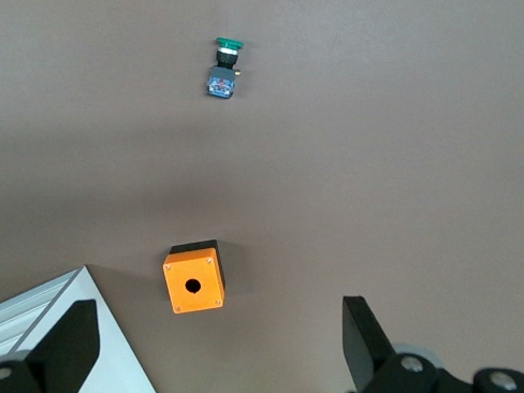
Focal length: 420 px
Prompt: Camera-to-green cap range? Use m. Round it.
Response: 0.56 meters

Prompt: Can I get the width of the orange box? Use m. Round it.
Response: 0.08 meters

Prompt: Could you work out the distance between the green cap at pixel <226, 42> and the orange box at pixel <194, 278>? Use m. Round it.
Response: 0.33 meters

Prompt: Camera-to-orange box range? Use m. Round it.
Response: 0.58 meters

